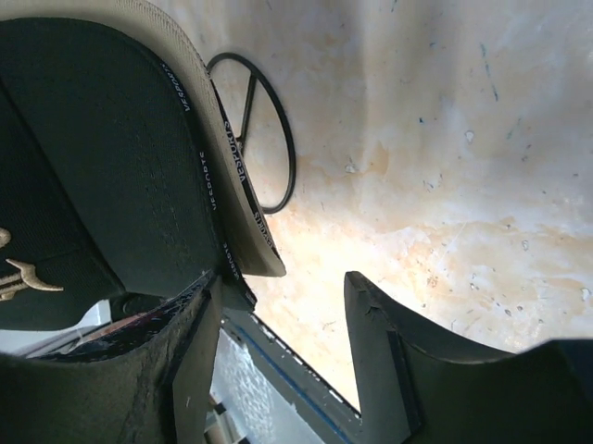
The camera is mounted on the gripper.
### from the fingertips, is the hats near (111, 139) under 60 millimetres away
No

